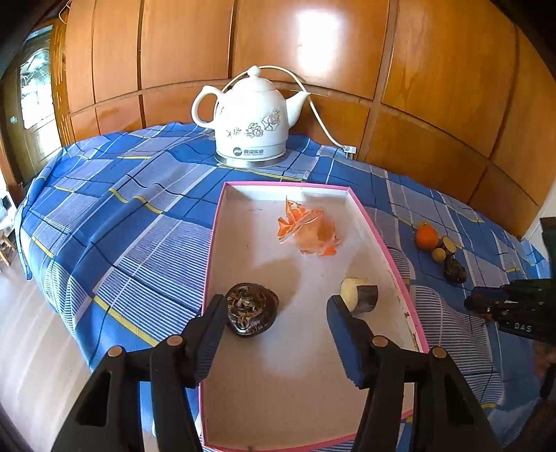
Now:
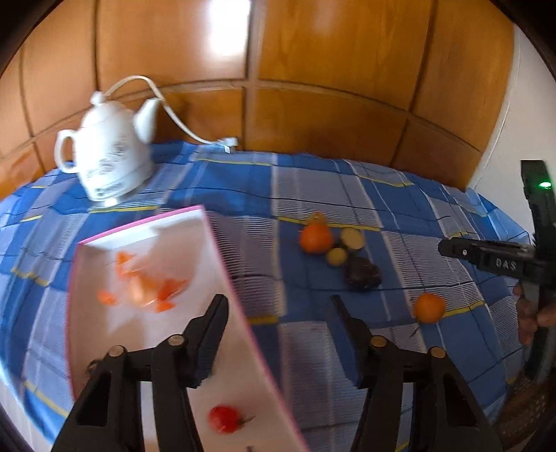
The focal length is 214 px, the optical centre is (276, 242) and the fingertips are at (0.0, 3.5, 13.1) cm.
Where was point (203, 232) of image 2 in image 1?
[346, 209]
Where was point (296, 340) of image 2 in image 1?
[422, 298]
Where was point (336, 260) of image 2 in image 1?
[439, 256]
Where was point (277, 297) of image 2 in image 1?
[409, 266]
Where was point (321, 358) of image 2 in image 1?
[438, 315]
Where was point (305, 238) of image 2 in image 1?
[420, 235]
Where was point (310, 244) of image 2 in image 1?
[423, 240]
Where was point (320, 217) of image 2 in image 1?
[428, 224]
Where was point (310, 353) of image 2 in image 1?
[431, 309]
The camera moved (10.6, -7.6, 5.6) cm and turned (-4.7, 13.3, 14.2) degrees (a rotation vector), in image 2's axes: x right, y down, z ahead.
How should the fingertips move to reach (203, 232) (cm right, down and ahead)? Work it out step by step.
In image 1: (346, 209)
Lens distortion: too large to triangulate
Estimated depth ≈ 25.6 cm
Right of the camera ≈ -9.1 cm
Down from the camera ≈ -1.3 cm
From the fingertips = (right, down, depth) - fingertips = (-9.1, -1.3, 25.6) - (0.0, 3.5, 13.1) = (-9.1, -4.8, 12.5) cm
Would closing now pinch that exact spot? no
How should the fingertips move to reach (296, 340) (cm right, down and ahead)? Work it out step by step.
In image 1: (422, 298)
Lens distortion: large, but it has little effect on this depth
Without the rotation = (422, 298) rotated by (4.7, -13.3, -14.2) degrees = (363, 247)
Disparity in y = 247 - 340 = -93 px
Pixels from centre = 247 - 242 = 5 px
Depth = (focal length × move down - pixels from centre × move ahead) / disparity = (214 × (-7.6) - 5 × 5.6) / (-93) = (-1626.4 - 28) / (-93) = -1654.4 / (-93) = 17.8 cm
Right of the camera ≈ 1.8 cm
Down from the camera ≈ 8.8 cm
From the fingertips = (right, down, depth) - fingertips = (1.8, 8.8, 17.8) - (0.0, 3.5, 13.1) = (1.8, 5.3, 4.7) cm
Would closing now pinch that exact spot? no
